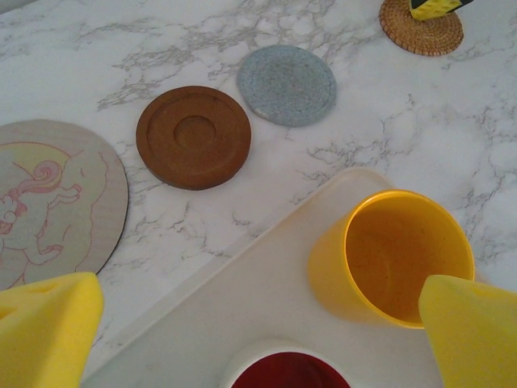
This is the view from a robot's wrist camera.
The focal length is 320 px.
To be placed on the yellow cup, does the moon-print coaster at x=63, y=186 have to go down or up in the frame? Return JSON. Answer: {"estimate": "down"}
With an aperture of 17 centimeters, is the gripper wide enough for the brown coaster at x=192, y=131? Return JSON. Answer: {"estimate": true}
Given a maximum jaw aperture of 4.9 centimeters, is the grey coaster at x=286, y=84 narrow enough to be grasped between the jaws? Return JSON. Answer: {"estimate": false}
